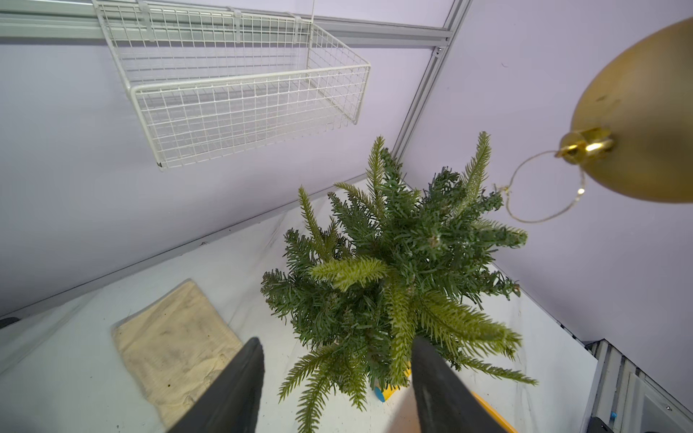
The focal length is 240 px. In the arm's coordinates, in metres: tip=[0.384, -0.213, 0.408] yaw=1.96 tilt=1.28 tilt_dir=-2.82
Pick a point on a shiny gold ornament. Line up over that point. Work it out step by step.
Shiny gold ornament: at (629, 141)
Where the gripper would land: (303, 417)
Error right in the image: about 0.083 m
Error up in the image: about 0.042 m
Image right, in the arm's axes = (cos(yaw), sin(yaw)) = (cos(1.96), sin(1.96)) = (-0.379, 0.925)
Image up, in the arm's axes = (-sin(yaw), cos(yaw)) = (-0.925, -0.379)
Move = error right * image right + error up * image up = 0.083 * (-0.379, 0.925) + 0.042 * (-0.925, -0.379) = (-0.070, 0.061) m
Target = tip + move = (0.384, -0.213) + (-0.070, 0.061) = (0.314, -0.152) m
Length of the move = sqrt((-0.070)^2 + 0.061^2) = 0.093 m
Already lined up (within 0.02 m)? 0.093 >= 0.02, so no
